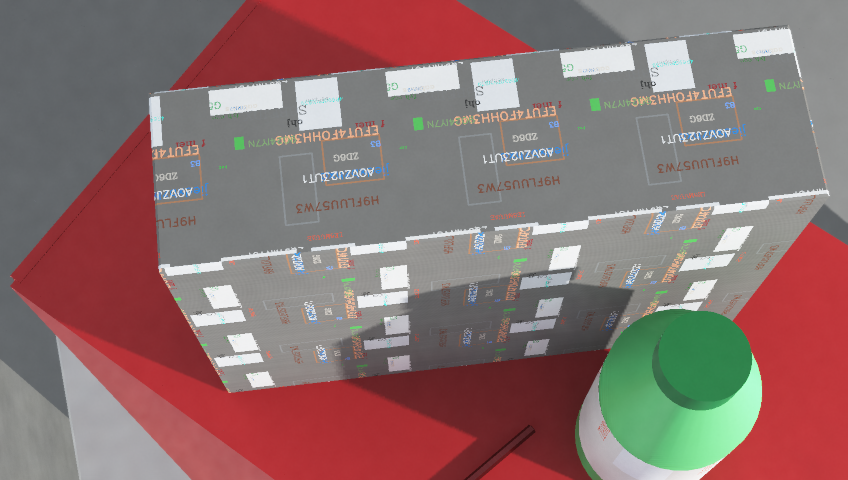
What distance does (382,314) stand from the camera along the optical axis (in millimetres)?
482

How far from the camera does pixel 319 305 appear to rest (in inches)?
18.22

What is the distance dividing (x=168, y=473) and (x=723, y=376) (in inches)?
27.98

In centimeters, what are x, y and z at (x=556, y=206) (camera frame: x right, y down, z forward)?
(4.1, -1.0, 41.8)

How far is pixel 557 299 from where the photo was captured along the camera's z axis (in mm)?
491

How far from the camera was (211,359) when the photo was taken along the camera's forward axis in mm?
510

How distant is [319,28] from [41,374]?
3.974 ft

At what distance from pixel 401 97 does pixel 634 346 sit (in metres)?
0.119

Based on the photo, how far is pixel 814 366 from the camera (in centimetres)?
56.7

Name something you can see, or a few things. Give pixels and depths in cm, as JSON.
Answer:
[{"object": "bottle", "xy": [669, 399], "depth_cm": 44.6}]

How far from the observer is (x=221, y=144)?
0.424 metres

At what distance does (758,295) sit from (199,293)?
258 mm

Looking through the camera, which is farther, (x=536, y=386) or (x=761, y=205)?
(x=536, y=386)

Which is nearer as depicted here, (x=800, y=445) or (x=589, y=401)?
(x=589, y=401)

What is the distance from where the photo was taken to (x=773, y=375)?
56.6 centimetres

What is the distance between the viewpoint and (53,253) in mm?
583

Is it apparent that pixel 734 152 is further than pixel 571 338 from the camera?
No

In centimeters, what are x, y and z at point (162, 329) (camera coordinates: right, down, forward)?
(-11.0, 3.8, 57.2)
